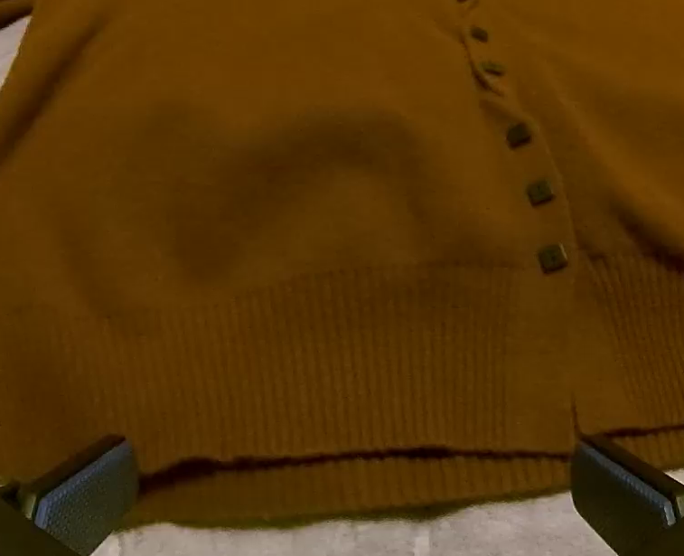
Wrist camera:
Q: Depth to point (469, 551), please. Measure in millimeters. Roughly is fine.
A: It's roughly 204 mm from the lens.
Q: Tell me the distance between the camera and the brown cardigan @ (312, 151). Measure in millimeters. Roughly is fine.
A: About 264 mm.
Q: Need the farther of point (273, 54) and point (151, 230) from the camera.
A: It would be point (273, 54).
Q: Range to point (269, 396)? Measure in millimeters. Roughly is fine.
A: Looks like 221 mm.
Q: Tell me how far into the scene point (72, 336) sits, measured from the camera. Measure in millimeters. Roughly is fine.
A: Somewhere near 224 mm.
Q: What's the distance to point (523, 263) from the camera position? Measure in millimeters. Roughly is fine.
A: Somewhere near 242 mm.
